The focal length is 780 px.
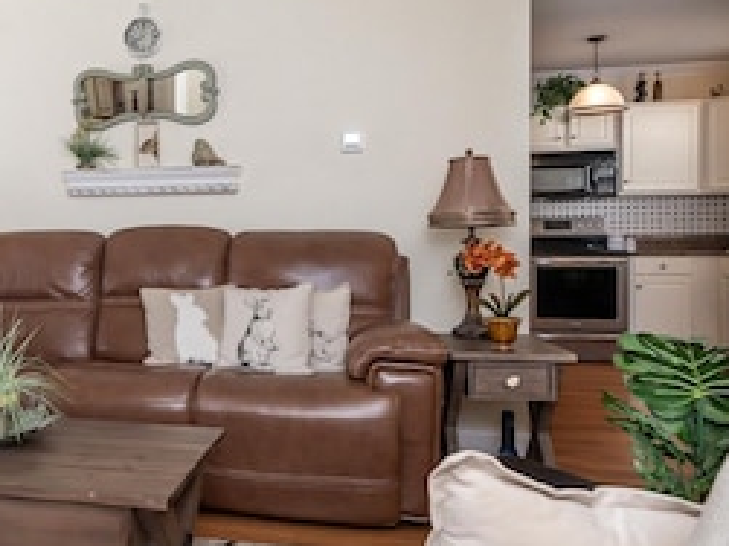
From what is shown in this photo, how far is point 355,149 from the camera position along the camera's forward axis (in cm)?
399

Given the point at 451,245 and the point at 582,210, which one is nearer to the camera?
the point at 451,245

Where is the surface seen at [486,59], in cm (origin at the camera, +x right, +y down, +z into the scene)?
(53, -102, 396)

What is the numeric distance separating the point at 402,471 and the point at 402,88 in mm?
1910

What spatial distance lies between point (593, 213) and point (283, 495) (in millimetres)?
5353

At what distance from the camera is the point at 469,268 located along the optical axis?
3.59m

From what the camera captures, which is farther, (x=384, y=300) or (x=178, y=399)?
(x=384, y=300)

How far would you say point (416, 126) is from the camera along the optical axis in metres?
3.99

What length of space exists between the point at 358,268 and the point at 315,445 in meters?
0.94

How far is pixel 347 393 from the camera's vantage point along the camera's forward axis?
2.88 m

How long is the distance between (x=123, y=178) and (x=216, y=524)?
190 cm

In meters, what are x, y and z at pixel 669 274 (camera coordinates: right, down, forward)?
(2.20, -0.02, 6.97)

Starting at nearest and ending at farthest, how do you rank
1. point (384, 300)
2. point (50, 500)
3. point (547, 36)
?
point (50, 500) → point (384, 300) → point (547, 36)

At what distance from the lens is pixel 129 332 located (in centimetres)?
347

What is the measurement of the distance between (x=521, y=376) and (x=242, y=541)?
1196 millimetres

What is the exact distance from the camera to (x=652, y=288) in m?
6.98

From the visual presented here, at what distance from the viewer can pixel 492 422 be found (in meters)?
3.89

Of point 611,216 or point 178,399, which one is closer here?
point 178,399

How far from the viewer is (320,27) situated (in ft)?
13.0

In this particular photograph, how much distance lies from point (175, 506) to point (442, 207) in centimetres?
200

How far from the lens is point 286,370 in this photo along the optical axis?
123 inches

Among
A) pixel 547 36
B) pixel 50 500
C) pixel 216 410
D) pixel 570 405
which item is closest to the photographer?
pixel 50 500

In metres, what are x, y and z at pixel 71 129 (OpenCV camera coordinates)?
(-1.57, -0.78, 3.96)
